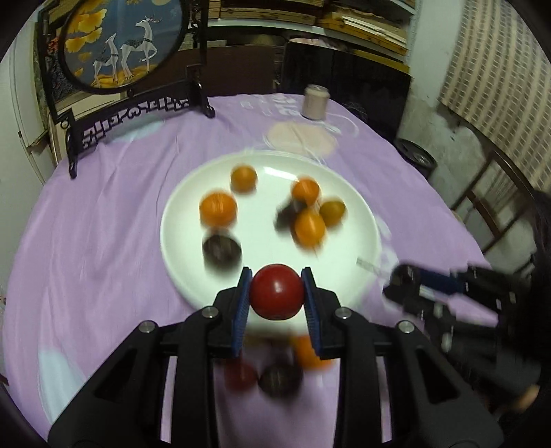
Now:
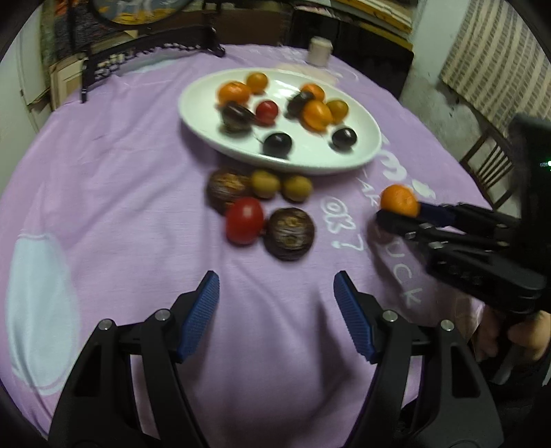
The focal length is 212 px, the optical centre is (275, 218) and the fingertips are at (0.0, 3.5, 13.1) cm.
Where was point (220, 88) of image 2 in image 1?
[203, 204]
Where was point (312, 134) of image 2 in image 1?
[306, 253]
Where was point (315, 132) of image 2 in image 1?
[308, 249]
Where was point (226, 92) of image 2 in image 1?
[209, 212]
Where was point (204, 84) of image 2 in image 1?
[187, 189]
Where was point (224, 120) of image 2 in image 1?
[208, 260]
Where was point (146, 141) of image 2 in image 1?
[136, 268]
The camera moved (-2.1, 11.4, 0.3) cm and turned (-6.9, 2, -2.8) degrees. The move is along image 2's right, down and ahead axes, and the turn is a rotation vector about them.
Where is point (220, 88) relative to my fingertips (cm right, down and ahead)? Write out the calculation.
Match in image 1: (203, 204)
Lens distortion: too large to triangulate
Depth by eye ≈ 22.3 cm
Right of the camera ≈ -6.8 cm
Down from the camera ≈ -16.2 cm
From the fingertips = (right, down, depth) - fingertips = (-6.8, -16.2, 22.3) - (0.0, 3.5, 13.1) = (-6.8, -19.7, 9.2) cm
Between the fingers? no
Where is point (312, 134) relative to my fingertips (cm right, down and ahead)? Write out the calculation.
Match in image 1: (306, 253)
Lens distortion: small
Without the rotation = (306, 253) rotated by (6.9, -2, 2.8) degrees = (297, 228)
Parallax in y = 228 - 134 = 94 px
Pixels from centre = 228 - 218 = 10 px
Depth = (focal length × move down - pixels from centre × move ahead) / parallax = (212 × 11.4 - 10 × 0.3) / 94 = (2416.8 - 3) / 94 = 2413.8 / 94 = 25.7 cm
Right of the camera ≈ 4.8 cm
Down from the camera ≈ -10.9 cm
From the fingertips = (right, down, depth) - fingertips = (4.8, -10.9, 25.7) - (0.0, 3.5, 13.1) = (4.8, -14.4, 12.6) cm
Between the fingers? no
